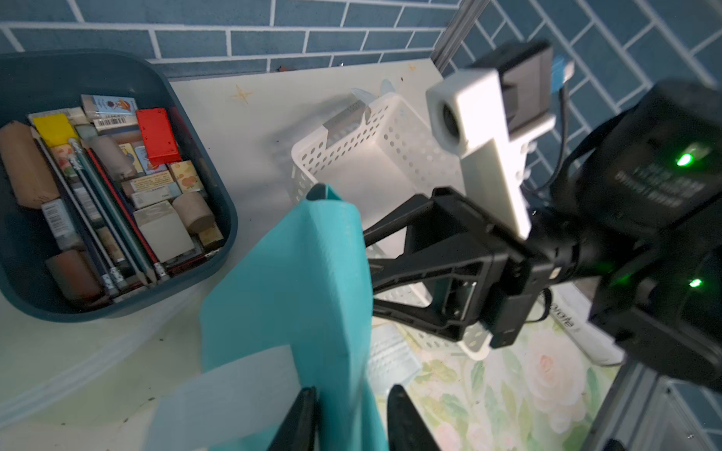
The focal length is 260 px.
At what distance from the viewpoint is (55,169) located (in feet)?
0.782

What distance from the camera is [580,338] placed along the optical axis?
1.453 ft

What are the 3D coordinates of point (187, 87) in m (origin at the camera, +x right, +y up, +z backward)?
(-0.241, 0.177, -0.361)

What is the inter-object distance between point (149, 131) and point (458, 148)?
12.86 inches

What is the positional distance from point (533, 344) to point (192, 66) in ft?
2.155

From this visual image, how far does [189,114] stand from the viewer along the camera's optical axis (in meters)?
0.347

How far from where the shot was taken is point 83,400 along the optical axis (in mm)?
202

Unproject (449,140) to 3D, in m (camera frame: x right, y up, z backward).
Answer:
(0.040, 0.035, -0.122)

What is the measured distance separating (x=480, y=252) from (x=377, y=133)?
341mm

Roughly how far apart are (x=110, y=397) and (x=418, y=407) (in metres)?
0.315

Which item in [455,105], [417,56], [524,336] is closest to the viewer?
[455,105]

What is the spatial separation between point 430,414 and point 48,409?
37.3 centimetres

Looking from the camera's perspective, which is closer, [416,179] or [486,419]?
[486,419]

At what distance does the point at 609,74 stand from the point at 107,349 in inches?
30.67

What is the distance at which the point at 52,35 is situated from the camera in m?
0.272

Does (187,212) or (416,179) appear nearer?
(187,212)

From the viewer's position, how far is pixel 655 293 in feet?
0.481

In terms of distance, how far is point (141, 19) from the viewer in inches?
11.99

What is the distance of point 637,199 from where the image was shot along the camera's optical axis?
0.130m

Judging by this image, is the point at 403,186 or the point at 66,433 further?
the point at 403,186

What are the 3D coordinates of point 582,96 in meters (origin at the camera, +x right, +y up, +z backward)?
(0.404, 0.218, -0.504)

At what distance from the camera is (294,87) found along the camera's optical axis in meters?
0.437

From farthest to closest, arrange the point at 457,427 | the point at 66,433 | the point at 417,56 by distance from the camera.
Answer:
1. the point at 417,56
2. the point at 457,427
3. the point at 66,433
